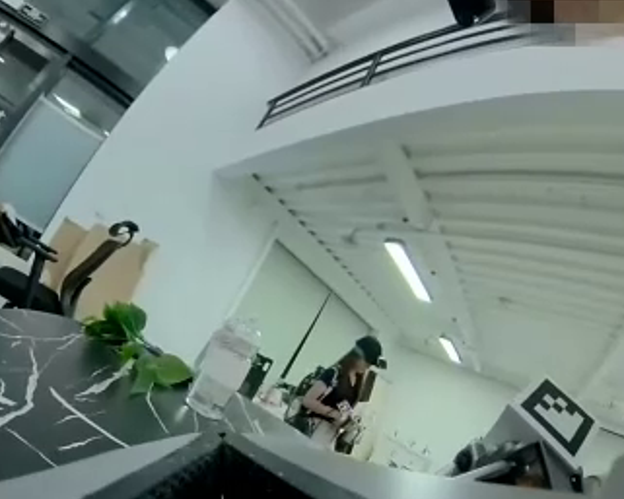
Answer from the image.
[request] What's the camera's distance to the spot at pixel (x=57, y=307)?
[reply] 1354 millimetres
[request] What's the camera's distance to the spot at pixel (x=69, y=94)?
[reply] 2326 millimetres
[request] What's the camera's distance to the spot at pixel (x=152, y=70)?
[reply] 2976 millimetres
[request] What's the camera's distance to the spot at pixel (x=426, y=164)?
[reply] 2373 millimetres
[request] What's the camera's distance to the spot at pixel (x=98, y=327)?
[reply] 490 millimetres
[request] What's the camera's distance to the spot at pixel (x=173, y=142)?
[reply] 2937 millimetres
